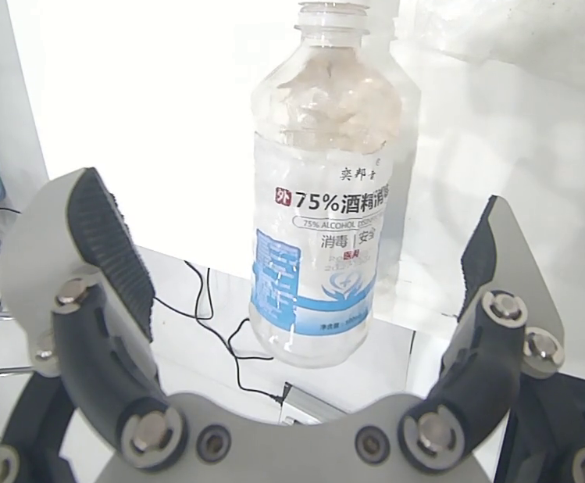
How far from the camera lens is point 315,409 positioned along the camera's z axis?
1230 mm

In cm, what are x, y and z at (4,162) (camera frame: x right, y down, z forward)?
(-117.1, -31.2, 145.0)

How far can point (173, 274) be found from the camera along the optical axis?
4.215 ft

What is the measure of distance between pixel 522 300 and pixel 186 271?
1.229 meters

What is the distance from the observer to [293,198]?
0.476ft

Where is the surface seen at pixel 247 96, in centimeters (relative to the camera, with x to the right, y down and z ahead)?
(-2.7, -8.4, 20.9)

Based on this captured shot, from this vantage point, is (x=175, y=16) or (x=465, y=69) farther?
(x=175, y=16)

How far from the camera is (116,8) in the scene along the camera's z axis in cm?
21.9

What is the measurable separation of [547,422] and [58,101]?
1.136ft

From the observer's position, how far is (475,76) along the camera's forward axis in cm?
15.5

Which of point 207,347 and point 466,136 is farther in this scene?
point 207,347

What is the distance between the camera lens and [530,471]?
0.071 meters

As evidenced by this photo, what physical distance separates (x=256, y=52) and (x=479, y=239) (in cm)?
15.3

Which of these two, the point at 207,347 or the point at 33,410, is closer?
the point at 33,410

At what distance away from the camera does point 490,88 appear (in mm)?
155

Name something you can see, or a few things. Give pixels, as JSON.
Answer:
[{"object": "crumpled clear plastic bag", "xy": [561, 15]}, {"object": "clear labelled bottle", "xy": [321, 202]}]

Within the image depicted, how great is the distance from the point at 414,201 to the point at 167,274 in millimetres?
1214

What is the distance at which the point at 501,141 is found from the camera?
0.536 ft
